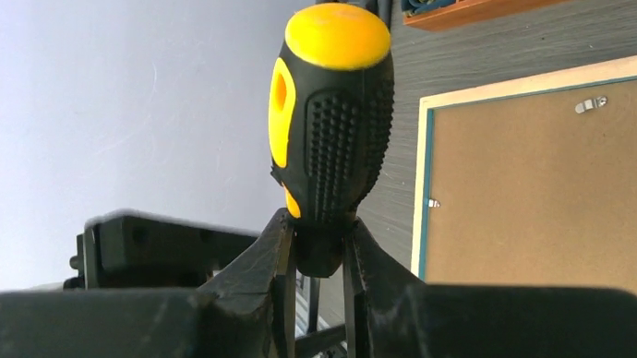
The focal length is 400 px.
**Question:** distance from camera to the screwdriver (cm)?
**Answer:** ~8.4 centimeters

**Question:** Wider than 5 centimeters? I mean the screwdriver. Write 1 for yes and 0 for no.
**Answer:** 0

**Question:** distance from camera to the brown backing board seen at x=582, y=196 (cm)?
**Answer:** ~31.9 centimeters

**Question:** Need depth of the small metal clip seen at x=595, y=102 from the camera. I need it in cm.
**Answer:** ~31.3 centimeters

